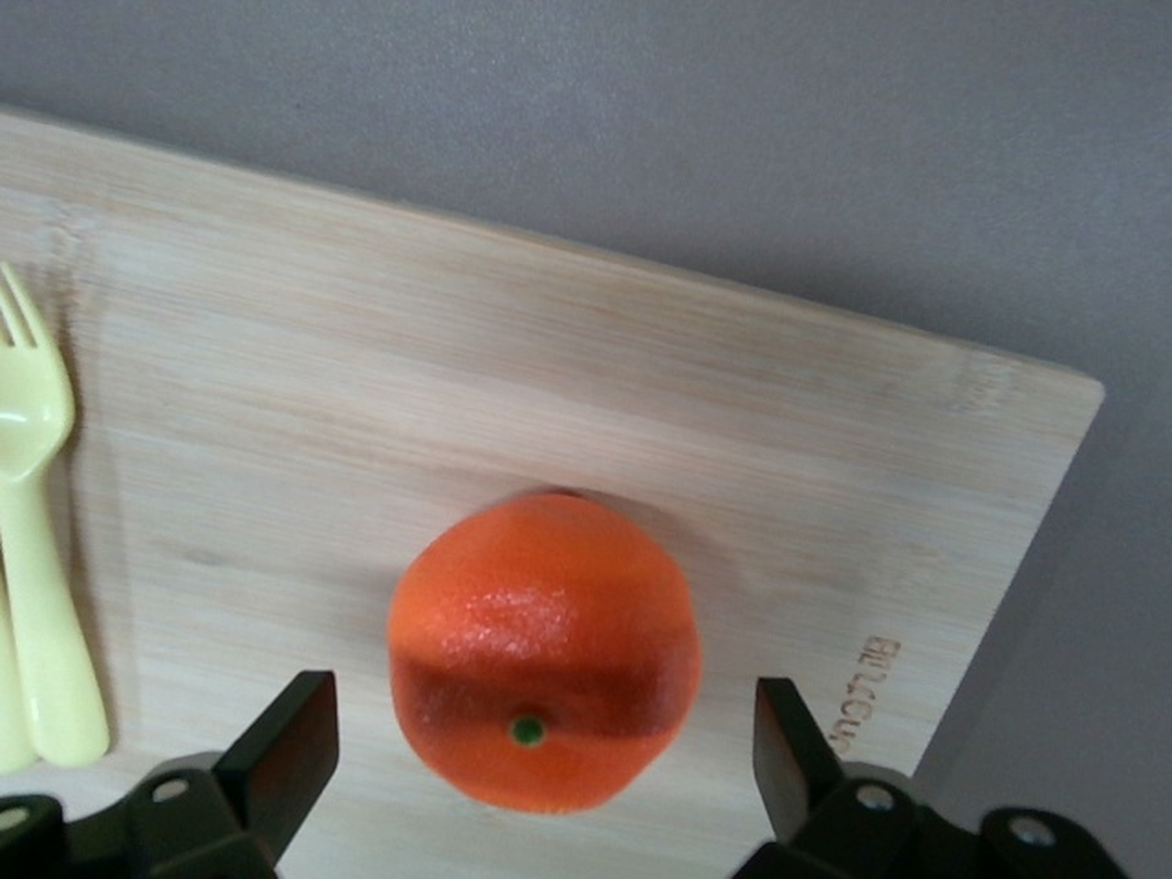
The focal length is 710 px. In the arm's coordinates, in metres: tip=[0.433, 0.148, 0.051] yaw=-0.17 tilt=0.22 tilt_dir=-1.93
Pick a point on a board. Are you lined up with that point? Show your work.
Board: at (550, 348)
Spot straight below the gripper: (547, 715)
Error right in the image ≈ 0.000 m
Error up in the image ≈ 0.079 m
Image right, in the arm's axes = (cos(yaw), sin(yaw)) = (cos(-0.17), sin(-0.17)) = (0.986, -0.169)
Image up, in the arm's axes = (-sin(yaw), cos(yaw)) = (0.169, 0.986)
Move = error right · image right + error up · image up = 0.000 · (0.986, -0.169) + 0.079 · (0.169, 0.986) = (0.013, 0.078) m
Goal = tip + move = (0.433, 0.148) + (0.013, 0.078) = (0.446, 0.226) m
Length of the move = √(0.013² + 0.078²) = 0.079 m
Lined up (within 0.02 m)? 0.079 ≥ 0.02, so no
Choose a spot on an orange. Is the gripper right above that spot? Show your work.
Orange: at (544, 649)
Spot straight below the gripper: (547, 715)
Error right in the image ≈ 0.001 m
Error up in the image ≈ 0.024 m
Image right, in the arm's axes = (cos(yaw), sin(yaw)) = (cos(-0.17), sin(-0.17)) = (0.986, -0.169)
Image up, in the arm's axes = (-sin(yaw), cos(yaw)) = (0.169, 0.986)
Move = error right · image right + error up · image up = 0.001 · (0.986, -0.169) + 0.024 · (0.169, 0.986) = (0.005, 0.023) m
Goal = tip + move = (0.433, 0.148) + (0.005, 0.023) = (0.438, 0.171) m
Length of the move = √(0.005² + 0.023²) = 0.024 m
Lined up (within 0.02 m)? 0.024 ≥ 0.02, so no
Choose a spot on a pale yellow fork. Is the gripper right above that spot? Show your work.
Pale yellow fork: at (41, 550)
Spot straight below the gripper: (547, 715)
Error right in the image ≈ -0.145 m
Error up in the image ≈ 0.026 m
Image right, in the arm's axes = (cos(yaw), sin(yaw)) = (cos(-0.17), sin(-0.17)) = (0.986, -0.169)
Image up, in the arm's axes = (-sin(yaw), cos(yaw)) = (0.169, 0.986)
Move = error right · image right + error up · image up = -0.145 · (0.986, -0.169) + 0.026 · (0.169, 0.986) = (-0.139, 0.050) m
Goal = tip + move = (0.433, 0.148) + (-0.139, 0.050) = (0.294, 0.198) m
Length of the move = √((-0.139)² + 0.050²) = 0.148 m
Lined up (within 0.02 m)? 0.148 ≥ 0.02, so no
